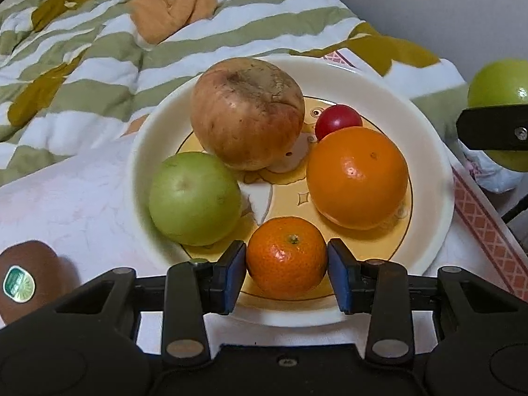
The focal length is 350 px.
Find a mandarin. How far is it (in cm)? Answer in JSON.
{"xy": [286, 257], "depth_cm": 13.6}
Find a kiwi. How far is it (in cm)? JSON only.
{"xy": [26, 280], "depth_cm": 14.0}
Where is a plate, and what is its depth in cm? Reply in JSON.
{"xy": [432, 180], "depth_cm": 20.7}
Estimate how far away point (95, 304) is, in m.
0.084
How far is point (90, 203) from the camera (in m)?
0.214
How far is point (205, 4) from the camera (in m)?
0.727
